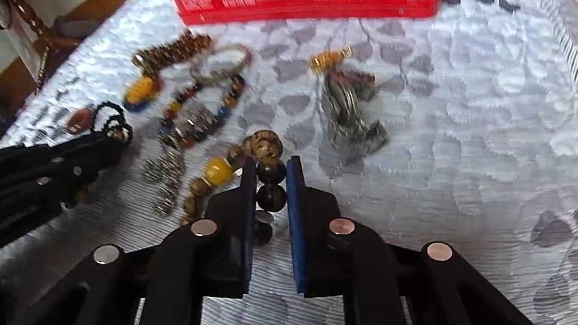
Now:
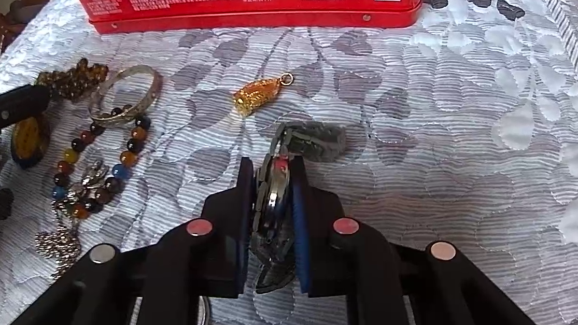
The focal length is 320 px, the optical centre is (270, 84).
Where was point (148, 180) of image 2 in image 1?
[246, 117]
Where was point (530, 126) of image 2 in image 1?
[522, 78]
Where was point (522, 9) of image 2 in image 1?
[519, 5]
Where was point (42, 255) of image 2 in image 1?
[146, 182]
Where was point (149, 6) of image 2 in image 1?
[237, 2]
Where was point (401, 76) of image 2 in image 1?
[426, 48]
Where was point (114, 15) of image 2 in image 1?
[204, 9]
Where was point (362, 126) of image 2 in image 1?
[401, 78]
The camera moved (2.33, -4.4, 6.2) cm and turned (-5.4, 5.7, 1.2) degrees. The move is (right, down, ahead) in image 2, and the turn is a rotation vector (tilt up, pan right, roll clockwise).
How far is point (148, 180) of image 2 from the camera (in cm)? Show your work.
Same point in image 1: (246, 117)
Lens distortion: too large to triangulate
Estimated depth ≈ 14.1 cm
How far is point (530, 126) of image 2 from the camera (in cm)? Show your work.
Same point in image 1: (522, 78)
Lens distortion: too large to triangulate
Estimated depth ≈ 11.7 cm
